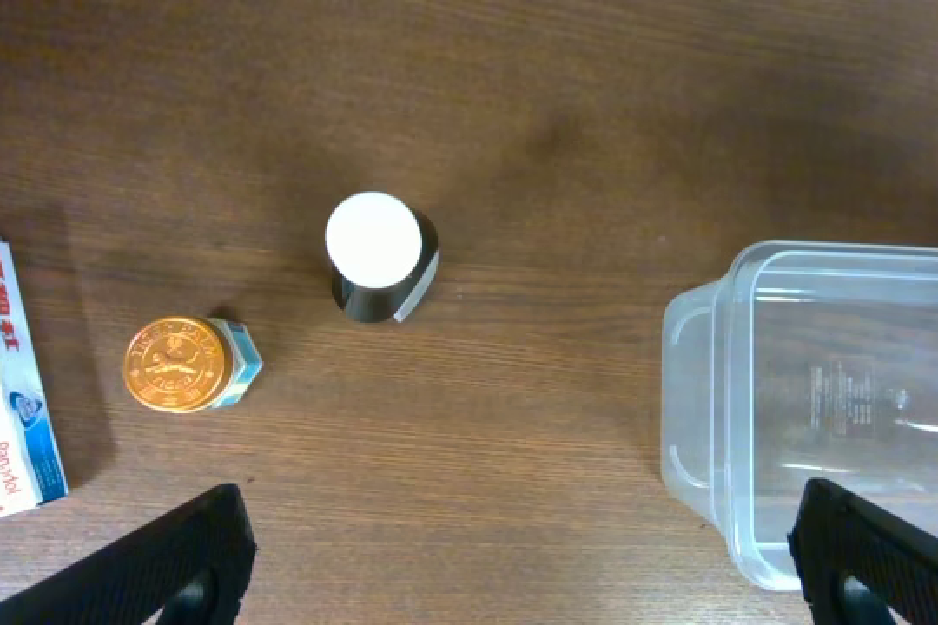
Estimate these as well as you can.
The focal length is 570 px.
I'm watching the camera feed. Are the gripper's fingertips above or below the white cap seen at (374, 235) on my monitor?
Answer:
In the picture, the gripper's fingertips are below the white cap seen at (374, 235).
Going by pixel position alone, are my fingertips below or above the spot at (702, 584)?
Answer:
The fingertips appear above the spot at (702, 584) in the photo.
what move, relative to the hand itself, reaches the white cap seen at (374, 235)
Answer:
Travel 4.9 cm left, 1.5 cm up and 10.4 cm forward.
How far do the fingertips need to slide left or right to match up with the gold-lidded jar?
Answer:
My estimate is 13.8 cm left.
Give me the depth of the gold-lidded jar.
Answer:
Its depth is about 22.5 cm.
